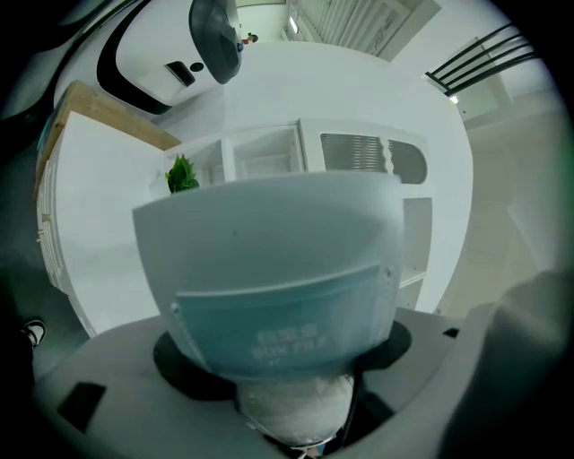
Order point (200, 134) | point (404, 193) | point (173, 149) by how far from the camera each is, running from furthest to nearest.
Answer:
point (200, 134), point (404, 193), point (173, 149)

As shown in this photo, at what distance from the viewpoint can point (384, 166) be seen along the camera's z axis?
41.5 cm

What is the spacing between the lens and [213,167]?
590 mm

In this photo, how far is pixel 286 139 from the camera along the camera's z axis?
0.457m

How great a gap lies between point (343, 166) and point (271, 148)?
1.020 ft

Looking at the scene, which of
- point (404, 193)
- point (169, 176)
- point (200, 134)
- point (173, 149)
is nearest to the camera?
point (169, 176)

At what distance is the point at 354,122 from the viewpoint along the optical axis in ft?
1.240

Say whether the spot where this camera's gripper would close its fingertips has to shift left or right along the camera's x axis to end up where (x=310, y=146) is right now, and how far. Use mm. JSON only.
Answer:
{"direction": "right", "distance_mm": 71}

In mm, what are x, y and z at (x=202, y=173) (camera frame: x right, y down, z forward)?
(-420, -290, 589)

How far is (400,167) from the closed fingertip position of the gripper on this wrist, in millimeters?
633

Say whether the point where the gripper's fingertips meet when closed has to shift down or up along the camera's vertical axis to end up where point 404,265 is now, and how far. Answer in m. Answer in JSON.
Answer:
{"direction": "down", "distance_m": 0.152}

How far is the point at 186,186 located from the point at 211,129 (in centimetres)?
46.8

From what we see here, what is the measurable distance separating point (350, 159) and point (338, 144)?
0.063 m

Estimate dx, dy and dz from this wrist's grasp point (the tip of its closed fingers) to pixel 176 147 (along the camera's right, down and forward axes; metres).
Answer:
(-0.414, -0.364, 0.264)

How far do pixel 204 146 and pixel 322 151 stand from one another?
1.333ft

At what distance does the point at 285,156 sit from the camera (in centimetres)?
61.7

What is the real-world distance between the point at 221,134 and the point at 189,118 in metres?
0.488

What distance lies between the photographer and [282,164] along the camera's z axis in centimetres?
62.4

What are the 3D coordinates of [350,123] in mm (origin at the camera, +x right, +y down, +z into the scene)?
(228, -382, 378)

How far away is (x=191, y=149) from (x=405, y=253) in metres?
1.187

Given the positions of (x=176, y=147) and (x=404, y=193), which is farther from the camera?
(x=404, y=193)

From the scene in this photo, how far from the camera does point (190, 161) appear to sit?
47.1 cm

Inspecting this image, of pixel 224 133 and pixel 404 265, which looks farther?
pixel 404 265

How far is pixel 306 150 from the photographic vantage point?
1.259ft

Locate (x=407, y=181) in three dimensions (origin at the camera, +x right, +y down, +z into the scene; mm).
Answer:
(503, -205, 430)

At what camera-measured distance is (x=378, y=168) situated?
16.44 inches
